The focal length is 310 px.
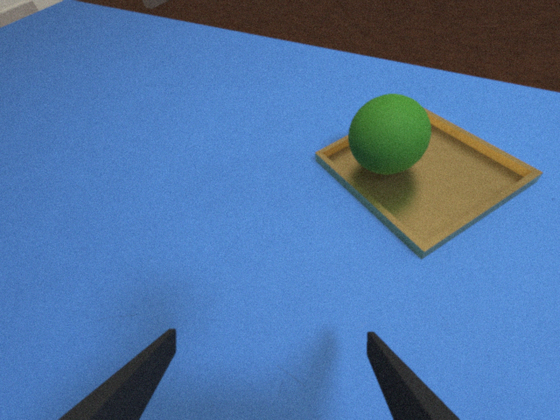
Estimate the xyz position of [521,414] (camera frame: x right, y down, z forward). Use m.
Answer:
(0.129, 0.109, 0.165)

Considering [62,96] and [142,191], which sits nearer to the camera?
[142,191]

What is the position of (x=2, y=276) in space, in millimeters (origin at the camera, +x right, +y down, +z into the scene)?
(-259, 62, 288)

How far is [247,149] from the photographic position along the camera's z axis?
34.3cm

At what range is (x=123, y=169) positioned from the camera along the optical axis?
0.358 m

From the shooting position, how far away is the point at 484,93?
33.5 cm

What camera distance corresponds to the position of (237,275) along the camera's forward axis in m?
0.247

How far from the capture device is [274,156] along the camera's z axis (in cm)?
32.9

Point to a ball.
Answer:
[389, 134]

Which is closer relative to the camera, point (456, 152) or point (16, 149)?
point (456, 152)

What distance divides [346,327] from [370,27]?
6.763 ft

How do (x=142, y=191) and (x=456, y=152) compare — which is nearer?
(x=456, y=152)

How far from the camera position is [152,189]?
1.076 ft

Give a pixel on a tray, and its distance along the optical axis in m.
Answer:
(434, 185), 0.265 m

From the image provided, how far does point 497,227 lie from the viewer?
0.769 ft

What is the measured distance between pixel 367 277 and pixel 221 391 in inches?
4.89

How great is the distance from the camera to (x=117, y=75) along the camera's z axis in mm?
524

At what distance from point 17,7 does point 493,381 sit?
234.5 cm

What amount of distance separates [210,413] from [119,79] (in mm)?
523
